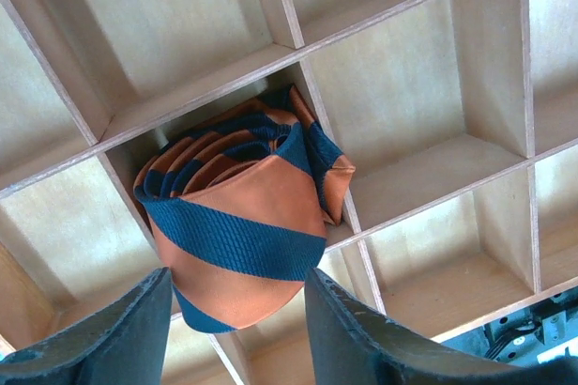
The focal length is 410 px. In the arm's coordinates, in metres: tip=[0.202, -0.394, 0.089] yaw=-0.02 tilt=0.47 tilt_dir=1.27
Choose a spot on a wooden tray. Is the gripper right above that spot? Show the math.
Wooden tray: at (13, 99)
Going straight down, the gripper lands at: (237, 277)
Offset right in the picture ≈ -0.091 m
Offset up in the picture ≈ 0.056 m
Picture right, in the arm's axes = (cos(yaw), sin(yaw)) = (cos(-0.02), sin(-0.02)) = (1.000, -0.020)
Picture up, in the arm's axes = (-sin(yaw), cos(yaw)) = (0.020, 1.000)
Move = offset right · picture right + offset up · picture up = -0.091 · (1.000, -0.020) + 0.056 · (0.020, 1.000) = (-0.090, 0.058) m
Goal = tip + move = (0.202, -0.394) + (-0.090, 0.058) = (0.112, -0.336) m
Length of the move = √((-0.090)² + 0.058²) = 0.107 m
Lined up (within 0.02 m)? 0.107 ≥ 0.02, so no
